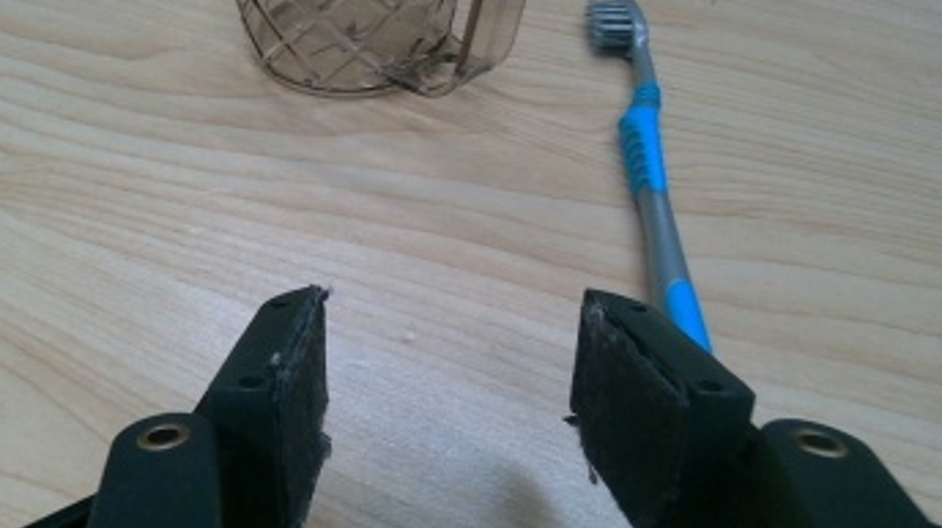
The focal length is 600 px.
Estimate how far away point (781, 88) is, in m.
0.202
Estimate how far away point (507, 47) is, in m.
0.172
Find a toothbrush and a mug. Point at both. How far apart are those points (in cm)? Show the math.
Toothbrush: at (617, 28), depth ≈ 20.2 cm
Mug: at (349, 39), depth ≈ 17.5 cm
Difference in the image plane ≈ 9.1 cm
Depth difference = 20.2 − 17.5 = 2.7 cm
Straight-line distance = √(difference in the image plane² + depth difference²) = √(9.1² + 2.7²) = 9.5 cm
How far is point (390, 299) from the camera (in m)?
0.146
